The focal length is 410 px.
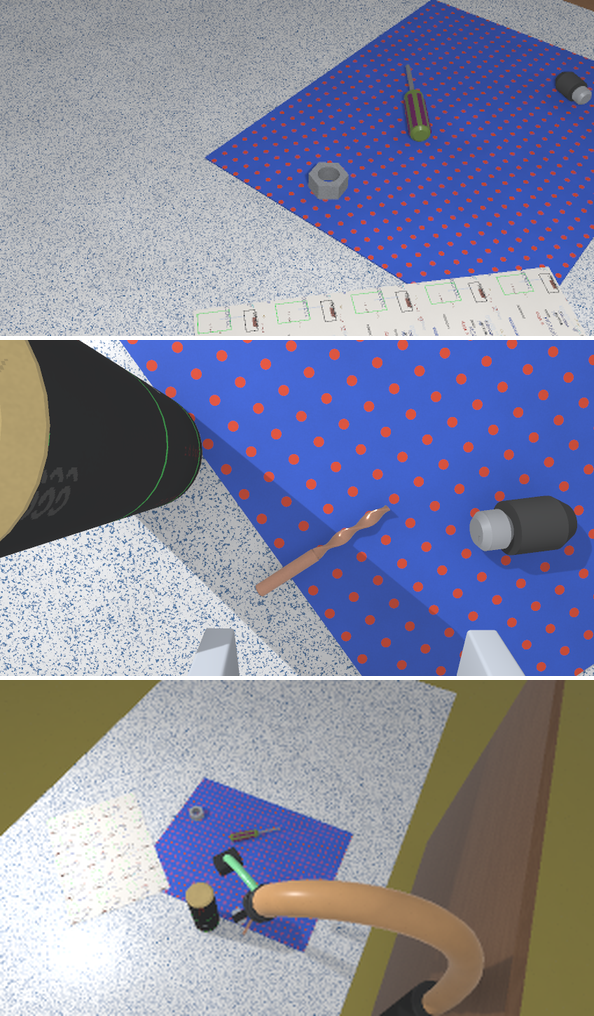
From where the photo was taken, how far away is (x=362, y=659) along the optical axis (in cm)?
20.5

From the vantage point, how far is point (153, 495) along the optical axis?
0.134 meters

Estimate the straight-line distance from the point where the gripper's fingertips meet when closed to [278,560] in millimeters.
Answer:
95

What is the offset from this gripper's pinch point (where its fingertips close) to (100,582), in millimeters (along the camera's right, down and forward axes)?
(-108, -4, 90)

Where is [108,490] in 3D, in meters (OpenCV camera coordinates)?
(-0.043, -0.004, 0.093)

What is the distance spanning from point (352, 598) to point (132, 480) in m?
0.130

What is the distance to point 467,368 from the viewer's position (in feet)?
0.634

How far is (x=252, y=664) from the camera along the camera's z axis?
8.06 inches

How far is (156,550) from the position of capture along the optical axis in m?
0.197

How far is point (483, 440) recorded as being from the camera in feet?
0.645

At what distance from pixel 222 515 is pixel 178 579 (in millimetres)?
38

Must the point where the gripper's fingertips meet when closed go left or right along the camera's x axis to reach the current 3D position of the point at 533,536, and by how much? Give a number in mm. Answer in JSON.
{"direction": "right", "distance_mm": 88}

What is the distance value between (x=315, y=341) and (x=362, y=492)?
0.242ft

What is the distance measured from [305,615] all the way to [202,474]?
8.5 centimetres

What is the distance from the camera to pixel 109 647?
201 millimetres

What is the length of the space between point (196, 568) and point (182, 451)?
70mm

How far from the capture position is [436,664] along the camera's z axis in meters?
0.207

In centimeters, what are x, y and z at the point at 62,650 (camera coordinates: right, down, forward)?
(-11.4, 7.0, 20.0)

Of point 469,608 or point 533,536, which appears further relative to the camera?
point 469,608

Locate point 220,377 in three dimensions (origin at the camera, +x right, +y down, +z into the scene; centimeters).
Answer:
(-3.5, -6.0, 18.9)

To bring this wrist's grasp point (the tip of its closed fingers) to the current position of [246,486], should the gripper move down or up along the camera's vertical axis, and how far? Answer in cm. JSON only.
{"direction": "up", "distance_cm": 5.0}

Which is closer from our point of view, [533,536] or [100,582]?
[533,536]

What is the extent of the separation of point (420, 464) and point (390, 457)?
0.048ft

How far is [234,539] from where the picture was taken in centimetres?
19.8
